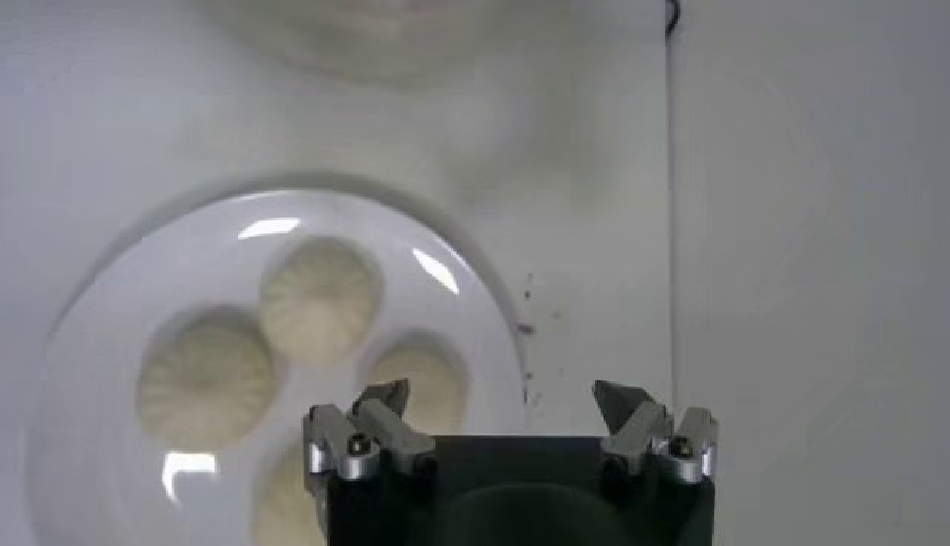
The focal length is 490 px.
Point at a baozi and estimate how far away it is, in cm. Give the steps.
Position in the image: (319, 298)
Edges: (280, 353), (359, 255)
Apparent size = √((359 − 280)² + (353 − 255)²) = 126 px
Actual size ≈ 8.8 cm
Depth = focal length × actual size / apparent size = 490 × 8.8 / 126 = 34.2 cm
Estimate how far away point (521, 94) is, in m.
0.408
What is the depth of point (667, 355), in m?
0.425
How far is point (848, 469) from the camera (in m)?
0.429
